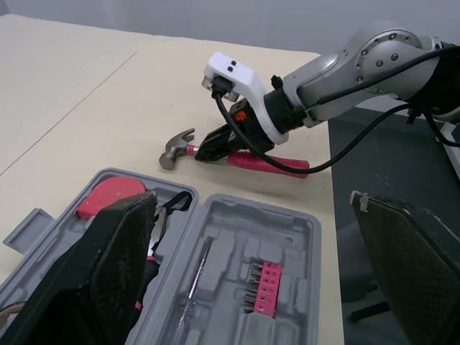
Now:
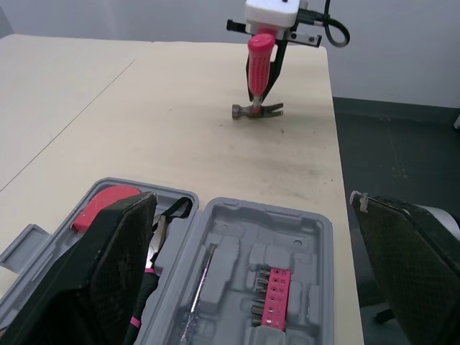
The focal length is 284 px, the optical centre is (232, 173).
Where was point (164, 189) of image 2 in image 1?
[165, 182]
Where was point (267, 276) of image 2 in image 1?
[260, 268]
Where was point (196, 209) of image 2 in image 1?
[196, 203]
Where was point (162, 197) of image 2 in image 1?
[163, 190]
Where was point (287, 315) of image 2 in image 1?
[277, 304]
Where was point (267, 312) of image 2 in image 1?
[259, 300]
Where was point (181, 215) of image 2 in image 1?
[181, 208]
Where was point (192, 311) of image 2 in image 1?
[190, 297]
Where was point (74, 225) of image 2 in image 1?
[77, 211]
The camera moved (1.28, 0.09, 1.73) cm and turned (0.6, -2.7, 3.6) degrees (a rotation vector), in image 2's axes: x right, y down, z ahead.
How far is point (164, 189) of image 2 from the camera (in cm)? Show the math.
In image 1: (165, 182)
Lens distortion: small
Corrected for the turn = (165, 182) rotated by (-0.6, 2.7, -3.6) degrees = (180, 189)
Parallax in x = 180 − 164 = 16 px
Pixels from centre = 180 − 232 = -52 px
Depth = (focal length × move right − pixels from centre × move ahead) / parallax = (284 × 1.28 − (-52) × 1.73) / 16 = (363.52 − (-89.96)) / 16 = 453.48 / 16 = 28.3 cm
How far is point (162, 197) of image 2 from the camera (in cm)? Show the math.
In image 1: (163, 190)
Lens distortion: small
Corrected for the turn = (163, 190) rotated by (-0.6, 2.7, -3.6) degrees = (178, 197)
Parallax in x = 178 − 162 = 16 px
Pixels from centre = 178 − 232 = -54 px
Depth = (focal length × move right − pixels from centre × move ahead) / parallax = (284 × 1.28 − (-54) × 1.73) / 16 = (363.52 − (-93.42)) / 16 = 456.94 / 16 = 28.6 cm
